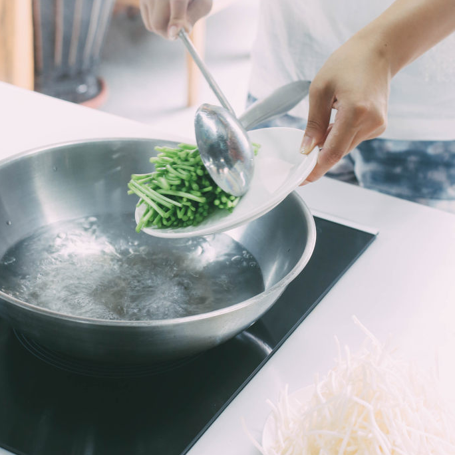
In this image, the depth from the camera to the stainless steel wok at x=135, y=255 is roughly 1.131 m.
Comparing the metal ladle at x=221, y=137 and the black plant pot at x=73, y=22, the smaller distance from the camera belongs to the metal ladle.
